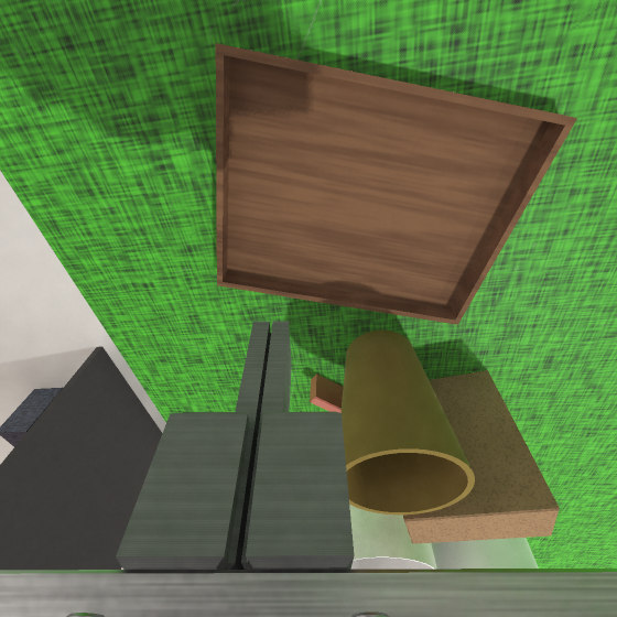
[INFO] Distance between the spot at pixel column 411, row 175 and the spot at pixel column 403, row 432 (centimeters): 12
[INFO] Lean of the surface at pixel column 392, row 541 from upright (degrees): 2
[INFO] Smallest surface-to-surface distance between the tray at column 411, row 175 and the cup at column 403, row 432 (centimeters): 2
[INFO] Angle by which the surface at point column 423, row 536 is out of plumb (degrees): 90
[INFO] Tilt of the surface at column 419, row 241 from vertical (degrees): 90
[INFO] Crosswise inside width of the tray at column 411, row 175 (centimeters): 10
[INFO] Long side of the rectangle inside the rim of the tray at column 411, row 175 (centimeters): 13
